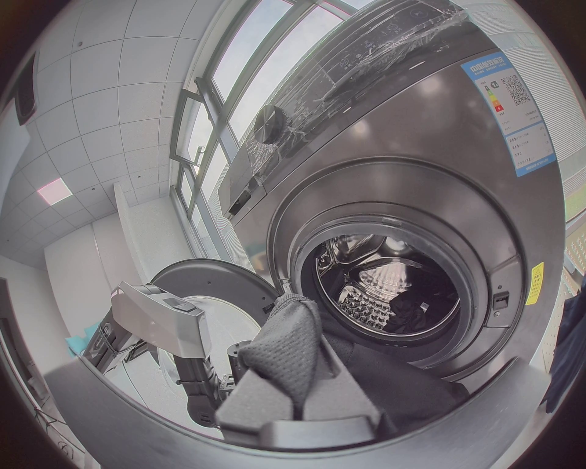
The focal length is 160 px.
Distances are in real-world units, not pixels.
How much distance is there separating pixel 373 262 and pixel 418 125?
18.33 inches

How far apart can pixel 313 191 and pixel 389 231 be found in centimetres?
11.2

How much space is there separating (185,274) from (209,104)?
6.546ft

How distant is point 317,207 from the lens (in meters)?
0.227

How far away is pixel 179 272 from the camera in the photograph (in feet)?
1.014

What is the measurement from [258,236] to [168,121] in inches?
109.05

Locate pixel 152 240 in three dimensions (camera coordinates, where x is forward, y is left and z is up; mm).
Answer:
(2713, 3064, -136)

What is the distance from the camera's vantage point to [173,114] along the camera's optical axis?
1.586 meters

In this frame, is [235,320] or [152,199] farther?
[152,199]

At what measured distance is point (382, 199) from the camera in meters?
0.163

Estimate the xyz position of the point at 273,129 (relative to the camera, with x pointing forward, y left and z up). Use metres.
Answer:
(0.188, 0.027, 0.142)

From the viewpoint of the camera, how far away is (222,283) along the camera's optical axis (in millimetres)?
324

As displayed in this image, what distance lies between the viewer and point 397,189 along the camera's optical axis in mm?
145

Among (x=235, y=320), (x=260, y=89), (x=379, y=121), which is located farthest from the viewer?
(x=260, y=89)

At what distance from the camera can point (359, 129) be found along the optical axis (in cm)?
13.8

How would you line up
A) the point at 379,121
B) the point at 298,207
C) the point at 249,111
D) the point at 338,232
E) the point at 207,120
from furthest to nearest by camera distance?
the point at 207,120
the point at 249,111
the point at 298,207
the point at 338,232
the point at 379,121

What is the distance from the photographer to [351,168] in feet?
0.546

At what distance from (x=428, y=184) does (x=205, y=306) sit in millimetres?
439

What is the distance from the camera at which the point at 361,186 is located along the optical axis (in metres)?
0.171

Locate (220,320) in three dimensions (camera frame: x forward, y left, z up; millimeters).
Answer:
(312, 166, -195)

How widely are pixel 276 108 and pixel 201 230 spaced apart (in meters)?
3.538

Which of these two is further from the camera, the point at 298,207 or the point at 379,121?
the point at 298,207

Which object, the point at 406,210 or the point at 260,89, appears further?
the point at 260,89
